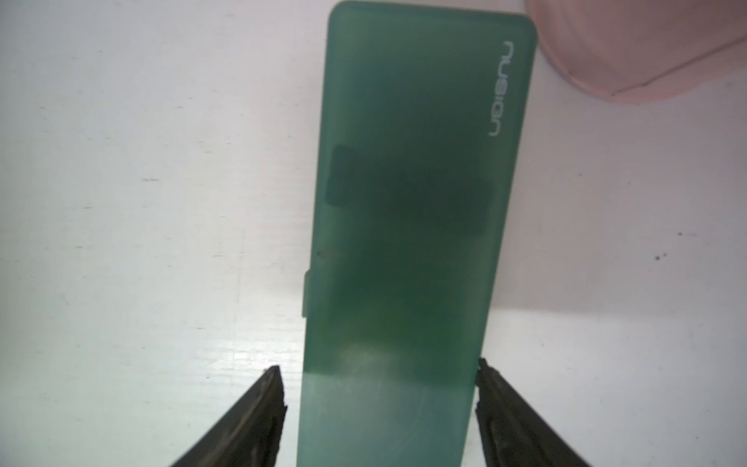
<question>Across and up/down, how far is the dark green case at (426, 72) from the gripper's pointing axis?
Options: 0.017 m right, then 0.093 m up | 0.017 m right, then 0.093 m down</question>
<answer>0.017 m right, then 0.093 m up</answer>
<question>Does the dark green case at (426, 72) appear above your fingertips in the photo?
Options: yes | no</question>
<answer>yes</answer>
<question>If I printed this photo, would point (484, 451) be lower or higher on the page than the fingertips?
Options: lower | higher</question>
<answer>lower</answer>
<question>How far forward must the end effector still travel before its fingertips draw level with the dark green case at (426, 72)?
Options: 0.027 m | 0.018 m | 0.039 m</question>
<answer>0.039 m</answer>
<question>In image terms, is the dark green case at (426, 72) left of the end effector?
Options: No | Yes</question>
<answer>No</answer>
